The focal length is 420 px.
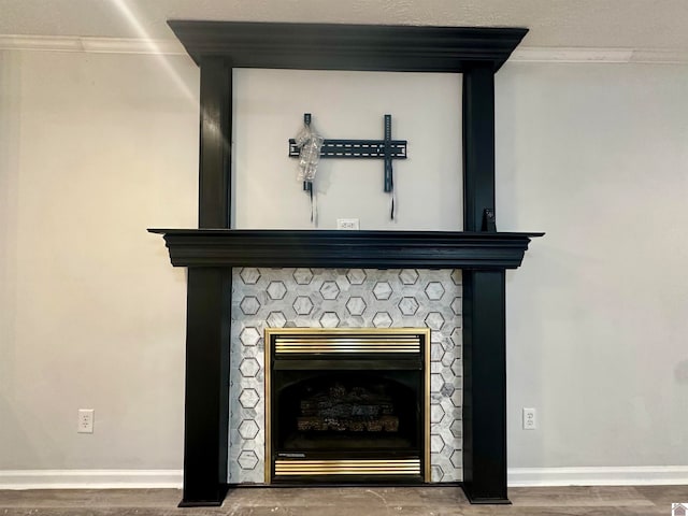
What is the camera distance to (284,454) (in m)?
2.17

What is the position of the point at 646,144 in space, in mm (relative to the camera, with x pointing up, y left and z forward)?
(605, -1615, 2252)

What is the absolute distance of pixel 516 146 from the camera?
7.29 ft

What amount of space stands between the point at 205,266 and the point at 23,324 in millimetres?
1045

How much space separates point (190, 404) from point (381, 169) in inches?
58.4

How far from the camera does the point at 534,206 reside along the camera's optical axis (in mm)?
2215

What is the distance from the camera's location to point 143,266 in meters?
2.17

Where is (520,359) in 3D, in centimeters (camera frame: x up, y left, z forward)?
(-53, -92, 221)

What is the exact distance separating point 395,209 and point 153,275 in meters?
1.29

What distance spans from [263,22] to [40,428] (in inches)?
90.1

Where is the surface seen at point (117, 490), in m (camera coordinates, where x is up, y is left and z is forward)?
(-1.16, 1.13, 2.10)

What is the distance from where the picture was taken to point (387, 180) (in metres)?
2.17

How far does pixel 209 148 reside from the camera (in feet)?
6.73

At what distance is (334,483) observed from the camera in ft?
7.04

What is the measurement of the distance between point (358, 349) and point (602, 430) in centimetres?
135

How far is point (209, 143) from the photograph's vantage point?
6.73 ft

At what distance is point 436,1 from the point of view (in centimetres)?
181

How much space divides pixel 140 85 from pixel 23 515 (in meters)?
2.10
